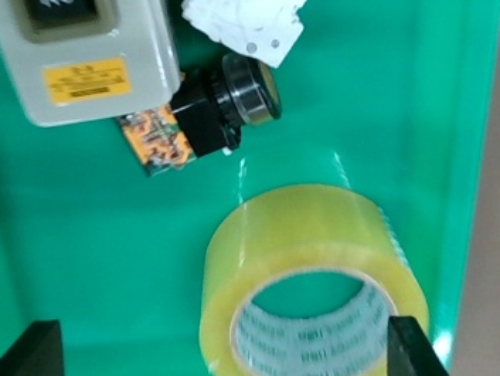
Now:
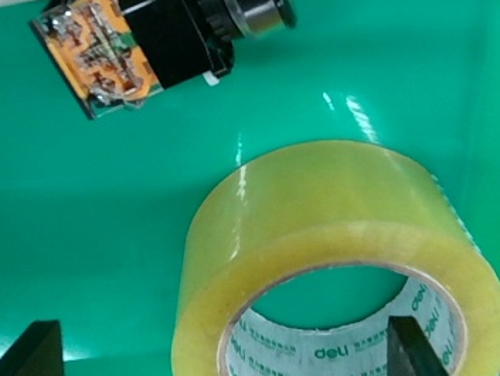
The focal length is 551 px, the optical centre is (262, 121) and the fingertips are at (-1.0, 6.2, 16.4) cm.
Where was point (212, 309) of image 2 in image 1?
[226, 302]
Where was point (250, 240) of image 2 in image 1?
[250, 254]
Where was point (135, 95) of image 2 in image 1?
[178, 161]
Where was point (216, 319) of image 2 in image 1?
[228, 309]
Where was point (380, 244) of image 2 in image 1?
[336, 257]
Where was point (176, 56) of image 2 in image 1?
[205, 137]
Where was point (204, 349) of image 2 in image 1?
[220, 329]
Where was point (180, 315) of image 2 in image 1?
[204, 306]
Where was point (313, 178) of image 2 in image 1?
[293, 211]
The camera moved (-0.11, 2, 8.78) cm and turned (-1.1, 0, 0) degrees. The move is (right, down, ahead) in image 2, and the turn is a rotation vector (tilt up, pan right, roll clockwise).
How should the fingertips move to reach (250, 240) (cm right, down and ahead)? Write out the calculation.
In image 1: (250, 254)
Lens distortion: small
Without the rotation = (250, 254) rotated by (1.1, 0, 0) degrees = (250, 243)
Shift in y = 243 - 240 = 3 px, too small to triangulate
Depth by eye ≈ 16.6 cm
Right of the camera = (x - centre x) · depth / focal length = (250 - 262) · 16.6 / 551 = -0.4 cm
Down from the camera = (y - centre y) · depth / focal length = (240 - 121) · 16.6 / 551 = 3.6 cm
From the fingertips = (right, down, depth) - fingertips = (-0.4, 3.6, 16.6) - (-1.0, 6.2, 16.4) = (0.6, -2.6, 0.2) cm
Between the fingers? no
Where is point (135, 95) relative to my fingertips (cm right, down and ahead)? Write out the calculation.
In image 1: (178, 161)
Lens distortion: small
Without the rotation = (178, 161) rotated by (1.1, 0, 0) degrees = (178, 150)
Shift in y = 150 - 95 = 55 px
Pixels from centre = 150 - 121 = 29 px
Depth = (focal length · move down - pixels from centre · move ahead) / shift = (551 · 2 - 29 · 8.78) / 55 = (1102 - 254.62) / 55 = 847.38 / 55 = 15.4 cm
Right of the camera = (x - centre x) · depth / focal length = (135 - 262) · 15.4 / 551 = -3.5 cm
Down from the camera = (y - centre y) · depth / focal length = (95 - 121) · 15.4 / 551 = -0.7 cm
From the fingertips = (right, down, depth) - fingertips = (-3.5, -0.7, 15.4) - (-1.0, 6.2, 16.4) = (-2.5, -6.9, -1.0) cm
Between the fingers? no
